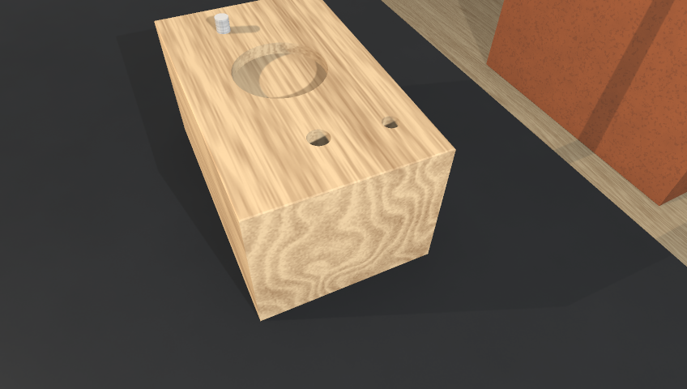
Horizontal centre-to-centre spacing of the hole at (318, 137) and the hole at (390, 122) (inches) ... 1.2 in
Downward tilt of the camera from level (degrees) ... 49°
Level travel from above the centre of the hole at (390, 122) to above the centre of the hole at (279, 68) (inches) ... 2.4 in
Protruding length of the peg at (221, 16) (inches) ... 0.3 in
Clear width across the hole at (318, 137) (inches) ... 0.4 in
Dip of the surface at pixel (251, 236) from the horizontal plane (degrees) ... 90°
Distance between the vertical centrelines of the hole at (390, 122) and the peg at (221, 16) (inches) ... 4.2 in
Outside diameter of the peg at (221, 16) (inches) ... 0.3 in
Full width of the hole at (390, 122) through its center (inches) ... 0.3 in
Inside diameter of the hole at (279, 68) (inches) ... 1.8 in
